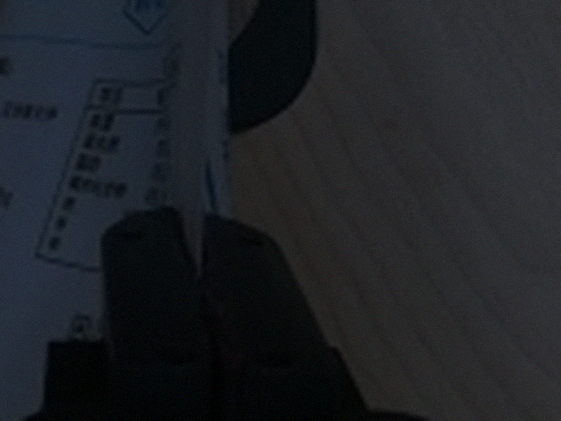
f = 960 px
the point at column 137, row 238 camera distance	10.7 centimetres
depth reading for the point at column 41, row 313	13.2 centimetres
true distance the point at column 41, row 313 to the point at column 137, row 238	3.3 centimetres
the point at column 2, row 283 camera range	13.3 centimetres
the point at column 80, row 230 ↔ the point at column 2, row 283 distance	1.8 centimetres
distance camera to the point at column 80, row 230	12.5 centimetres
